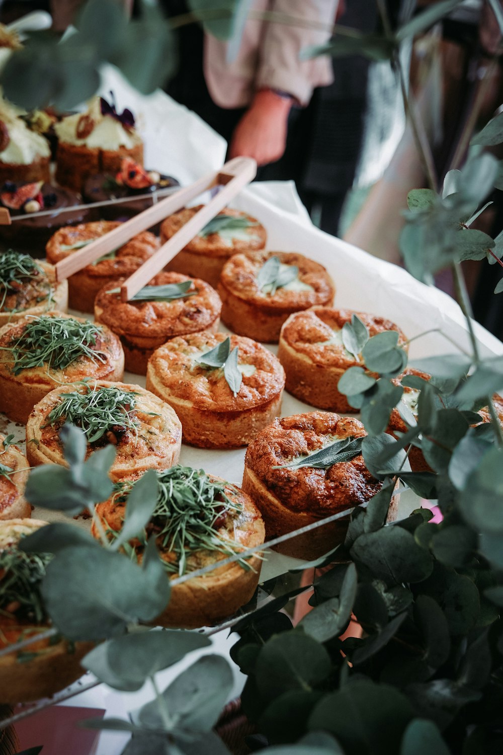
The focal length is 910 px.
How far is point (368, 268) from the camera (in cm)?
86.3
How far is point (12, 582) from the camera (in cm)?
46.5
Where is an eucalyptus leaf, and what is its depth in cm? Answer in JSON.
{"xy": [100, 592], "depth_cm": 39.3}
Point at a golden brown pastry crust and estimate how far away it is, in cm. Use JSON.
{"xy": [217, 581], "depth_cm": 51.3}
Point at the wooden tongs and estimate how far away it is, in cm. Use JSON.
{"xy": [156, 214], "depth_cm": 84.7}
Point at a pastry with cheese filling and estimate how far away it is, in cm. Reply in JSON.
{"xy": [196, 543], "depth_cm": 51.3}
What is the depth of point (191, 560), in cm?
51.2
